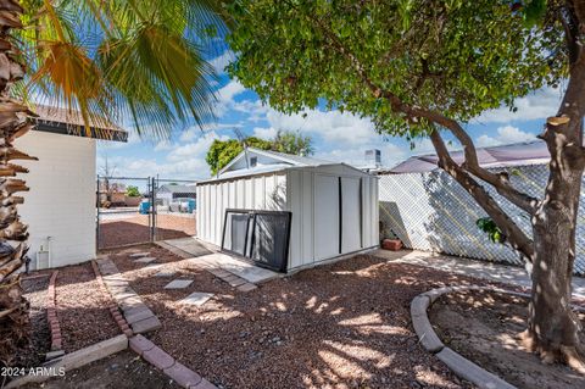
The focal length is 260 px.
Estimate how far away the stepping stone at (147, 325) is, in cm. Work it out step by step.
Edge pixels: (132, 330), (160, 321)
Real span ≈ 34.3 cm
Apparent span = √((160 − 132)² + (330 − 321)²) = 29 px
Depth = focal length × real span / apparent span = 260 × 34.3 / 29 = 307.5 cm
